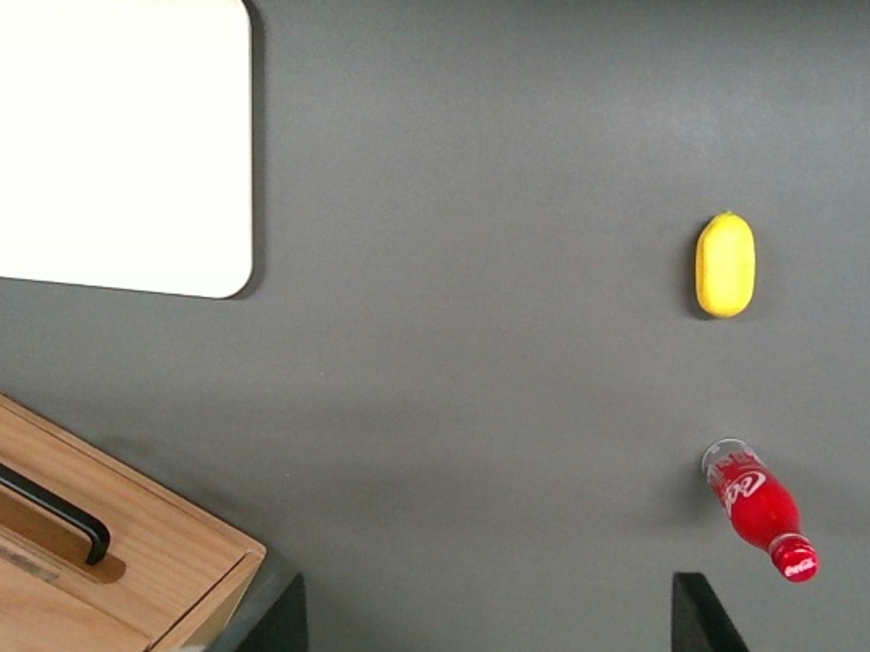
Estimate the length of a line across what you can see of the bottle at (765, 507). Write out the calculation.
Physical size ≈ 5.0 cm
Edge pixels: (735, 529), (788, 493)
Size in the image = √((788 − 735)² + (529 − 493)²) = 64 px
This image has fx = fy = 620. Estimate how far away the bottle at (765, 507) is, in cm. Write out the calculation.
Distance from the camera = focal length × physical size / size in the image = 620 × 5.0 / 64 = 48.4 cm
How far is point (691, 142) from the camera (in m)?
0.534
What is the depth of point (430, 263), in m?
0.564
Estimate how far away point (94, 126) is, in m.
0.545
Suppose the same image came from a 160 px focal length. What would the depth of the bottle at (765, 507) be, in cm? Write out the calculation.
Distance from the camera = focal length × physical size / size in the image = 160 × 5.0 / 64 = 12.5 cm
